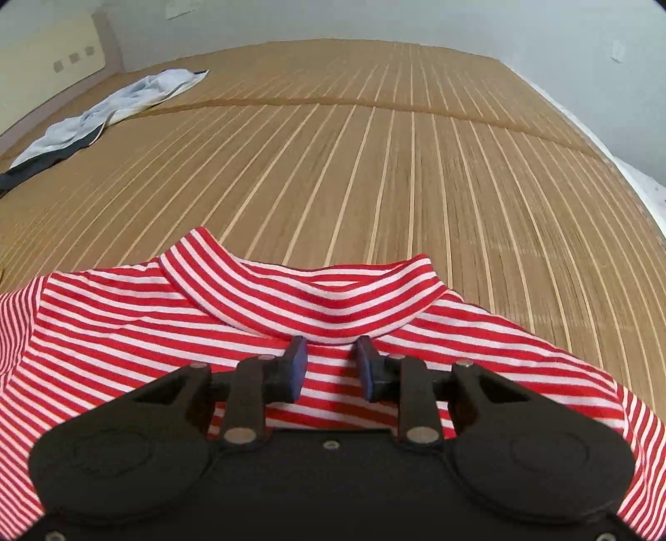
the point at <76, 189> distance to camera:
32 centimeters
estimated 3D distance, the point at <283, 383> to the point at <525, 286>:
17 centimeters
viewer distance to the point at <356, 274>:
18 centimeters
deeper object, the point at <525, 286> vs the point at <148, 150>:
the point at <148, 150>
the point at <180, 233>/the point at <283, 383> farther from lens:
the point at <180, 233>
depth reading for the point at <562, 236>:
21 centimeters
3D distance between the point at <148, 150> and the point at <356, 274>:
37 centimeters
